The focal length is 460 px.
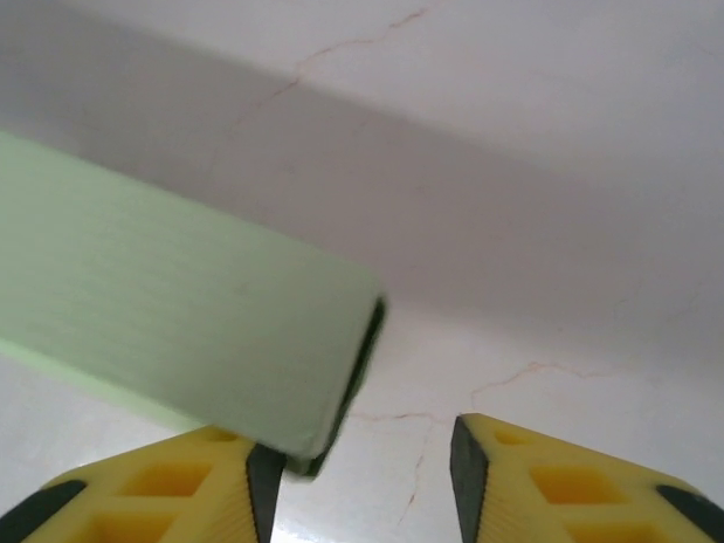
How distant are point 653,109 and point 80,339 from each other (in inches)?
9.22

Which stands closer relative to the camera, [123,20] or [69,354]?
[69,354]

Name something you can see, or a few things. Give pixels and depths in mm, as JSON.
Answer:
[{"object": "paper box", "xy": [164, 329], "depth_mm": 88}]

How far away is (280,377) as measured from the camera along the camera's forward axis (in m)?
0.08

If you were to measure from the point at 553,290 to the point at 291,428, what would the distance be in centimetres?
15.4

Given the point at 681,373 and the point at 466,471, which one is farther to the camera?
the point at 681,373

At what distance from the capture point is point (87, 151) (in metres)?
0.21

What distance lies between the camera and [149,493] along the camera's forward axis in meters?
0.07

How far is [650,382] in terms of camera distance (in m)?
0.19

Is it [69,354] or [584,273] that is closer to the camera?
[69,354]

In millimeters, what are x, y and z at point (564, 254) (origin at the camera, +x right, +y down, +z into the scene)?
(88, -7, 199)

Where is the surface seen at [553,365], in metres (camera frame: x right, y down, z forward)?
(0.082, 0.040, 0.196)

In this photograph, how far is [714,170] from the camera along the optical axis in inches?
7.92

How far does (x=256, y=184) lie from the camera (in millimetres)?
204

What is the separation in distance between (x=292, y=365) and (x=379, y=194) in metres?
0.13

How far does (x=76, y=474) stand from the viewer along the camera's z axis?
66 millimetres

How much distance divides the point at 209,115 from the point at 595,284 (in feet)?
0.61

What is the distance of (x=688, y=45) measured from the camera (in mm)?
206
